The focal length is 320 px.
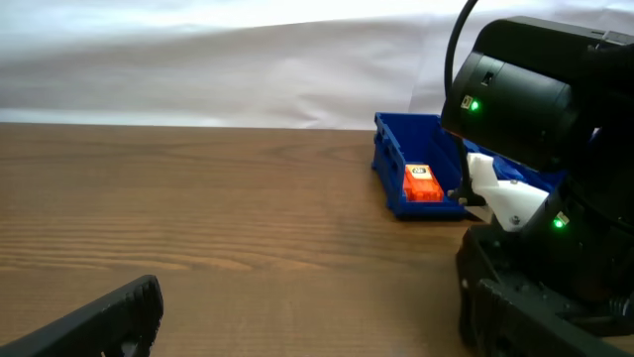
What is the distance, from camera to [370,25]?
53.3cm

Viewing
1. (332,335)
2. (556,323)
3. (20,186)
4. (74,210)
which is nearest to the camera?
(556,323)

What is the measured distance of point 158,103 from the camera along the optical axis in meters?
0.595

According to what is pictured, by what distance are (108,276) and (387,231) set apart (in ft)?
0.983

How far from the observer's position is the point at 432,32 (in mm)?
538

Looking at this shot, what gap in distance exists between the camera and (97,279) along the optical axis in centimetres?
30.7

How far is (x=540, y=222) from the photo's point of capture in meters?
0.186

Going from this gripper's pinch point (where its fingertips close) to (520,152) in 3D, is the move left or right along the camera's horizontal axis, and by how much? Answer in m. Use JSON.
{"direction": "right", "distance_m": 0.107}

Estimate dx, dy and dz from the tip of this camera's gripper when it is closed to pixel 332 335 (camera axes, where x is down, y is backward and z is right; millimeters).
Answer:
(95, -171, 18)

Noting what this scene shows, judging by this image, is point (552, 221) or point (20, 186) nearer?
point (552, 221)

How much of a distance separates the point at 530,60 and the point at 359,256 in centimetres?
24.4

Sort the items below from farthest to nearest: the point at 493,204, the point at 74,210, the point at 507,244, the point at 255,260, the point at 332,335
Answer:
the point at 74,210 → the point at 255,260 → the point at 332,335 → the point at 493,204 → the point at 507,244

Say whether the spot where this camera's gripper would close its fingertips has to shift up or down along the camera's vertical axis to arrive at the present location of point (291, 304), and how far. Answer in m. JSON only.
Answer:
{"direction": "down", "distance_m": 0.078}

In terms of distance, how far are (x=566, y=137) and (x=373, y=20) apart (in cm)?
45.0

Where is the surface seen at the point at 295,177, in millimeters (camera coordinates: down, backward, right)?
(-4, -480, -21)

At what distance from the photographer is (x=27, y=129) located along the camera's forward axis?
58.9cm

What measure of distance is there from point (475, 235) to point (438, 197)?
0.180m

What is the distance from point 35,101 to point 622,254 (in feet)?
2.653

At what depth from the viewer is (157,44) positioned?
0.541 m

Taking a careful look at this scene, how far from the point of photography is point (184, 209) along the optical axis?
15.86 inches

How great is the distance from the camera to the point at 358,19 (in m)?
0.528

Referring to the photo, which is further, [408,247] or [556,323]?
[408,247]

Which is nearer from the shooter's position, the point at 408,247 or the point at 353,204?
the point at 408,247

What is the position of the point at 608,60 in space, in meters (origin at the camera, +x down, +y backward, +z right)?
(-0.050, -0.135, 0.126)

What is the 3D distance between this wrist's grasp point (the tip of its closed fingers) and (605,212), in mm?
152

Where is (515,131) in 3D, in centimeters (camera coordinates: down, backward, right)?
(-2.4, -15.9, 10.3)

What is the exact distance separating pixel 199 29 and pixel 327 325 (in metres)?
0.495
